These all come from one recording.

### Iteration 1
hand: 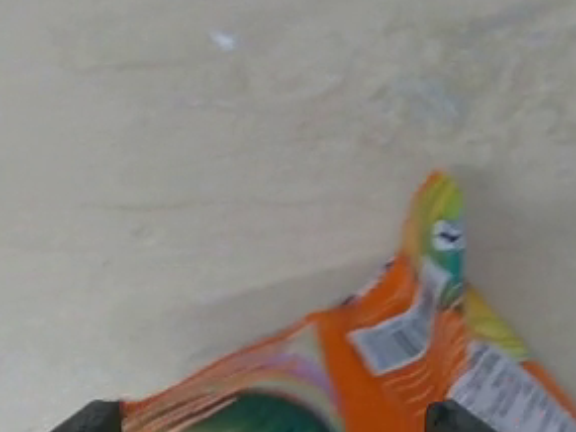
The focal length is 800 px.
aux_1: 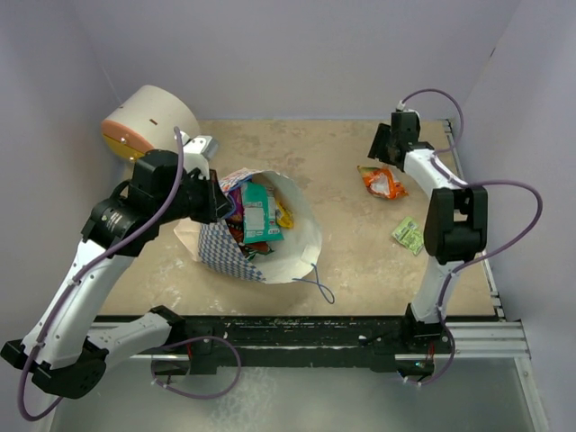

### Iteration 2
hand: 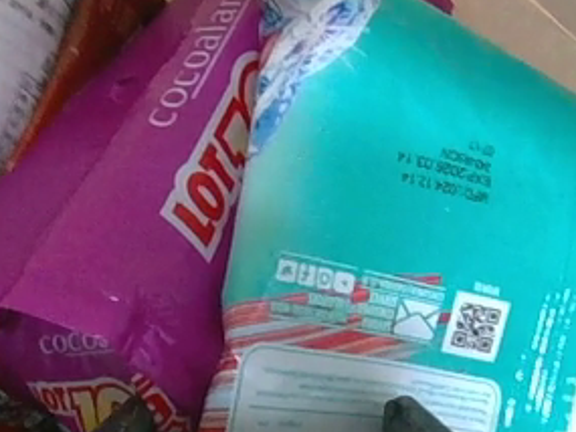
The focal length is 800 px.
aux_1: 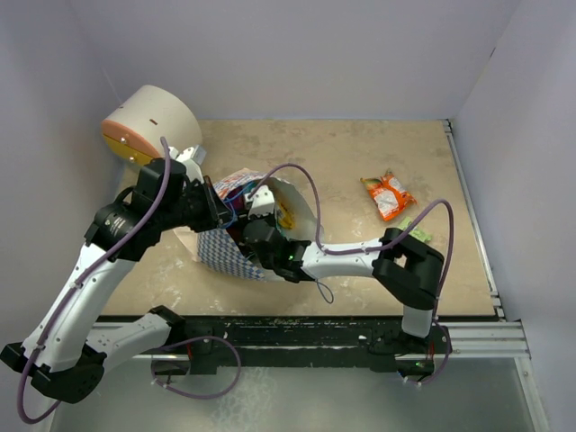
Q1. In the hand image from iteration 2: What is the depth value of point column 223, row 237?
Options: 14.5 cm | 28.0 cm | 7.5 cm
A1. 14.5 cm

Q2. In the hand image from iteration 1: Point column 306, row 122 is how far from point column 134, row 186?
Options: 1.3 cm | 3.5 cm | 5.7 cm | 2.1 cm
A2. 5.7 cm

